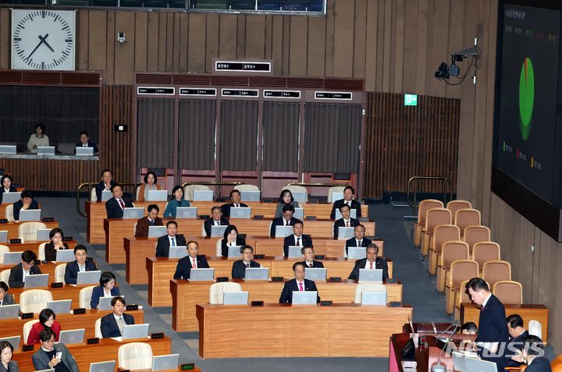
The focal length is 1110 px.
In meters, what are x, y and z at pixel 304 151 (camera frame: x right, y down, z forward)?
(0.47, -0.68, 22.00)

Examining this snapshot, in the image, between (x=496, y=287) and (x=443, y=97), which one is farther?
(x=443, y=97)

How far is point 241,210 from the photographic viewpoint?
18.1m

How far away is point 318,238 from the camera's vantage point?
57.1 feet

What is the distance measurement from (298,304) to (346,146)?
8.10 m

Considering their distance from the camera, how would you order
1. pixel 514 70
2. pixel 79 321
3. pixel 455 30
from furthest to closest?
pixel 455 30 > pixel 514 70 > pixel 79 321

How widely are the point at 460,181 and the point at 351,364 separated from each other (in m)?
6.74

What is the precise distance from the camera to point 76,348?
12.3m

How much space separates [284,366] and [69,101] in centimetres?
1100

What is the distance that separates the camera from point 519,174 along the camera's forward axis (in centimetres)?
1568

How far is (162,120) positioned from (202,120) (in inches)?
30.8

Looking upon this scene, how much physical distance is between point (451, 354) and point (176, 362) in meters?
3.27

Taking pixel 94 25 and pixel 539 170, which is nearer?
pixel 539 170

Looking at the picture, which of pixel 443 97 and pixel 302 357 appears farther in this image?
pixel 443 97

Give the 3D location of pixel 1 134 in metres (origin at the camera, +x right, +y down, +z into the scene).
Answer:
(-5.83, -1.07, 23.22)

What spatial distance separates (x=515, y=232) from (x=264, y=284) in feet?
13.3

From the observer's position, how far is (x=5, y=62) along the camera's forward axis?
21672mm

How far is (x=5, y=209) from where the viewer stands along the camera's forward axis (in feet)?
59.3

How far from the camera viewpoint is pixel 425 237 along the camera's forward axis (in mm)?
17734

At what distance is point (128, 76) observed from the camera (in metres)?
21.8

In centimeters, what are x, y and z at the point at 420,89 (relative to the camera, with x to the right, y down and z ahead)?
(270, -188, 2162)

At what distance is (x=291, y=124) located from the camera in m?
22.0

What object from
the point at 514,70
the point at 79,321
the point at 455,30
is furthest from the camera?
the point at 455,30
